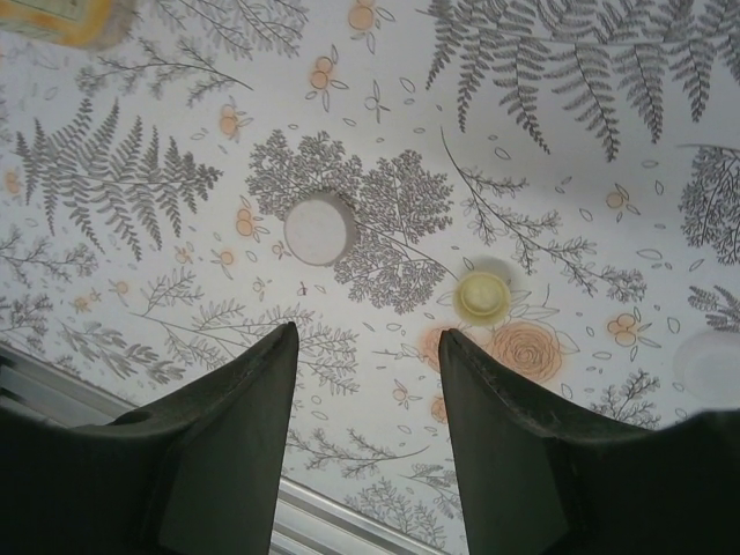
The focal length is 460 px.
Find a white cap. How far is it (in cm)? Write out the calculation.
Pixel: (320, 228)
Endpoints: (295, 203), (343, 255)
Size in pixels = sqrt((343 - 295)^2 + (255 - 203)^2) = 71 px
Actual size ≈ 3.9 cm
Distance = focal length * actual size / size in pixels = 460 * 3.9 / 71 = 25.3 cm
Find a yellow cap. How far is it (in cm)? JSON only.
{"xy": [482, 296], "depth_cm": 24.3}
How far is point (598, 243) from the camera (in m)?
0.23
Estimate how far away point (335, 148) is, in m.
0.25
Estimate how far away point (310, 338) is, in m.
0.28
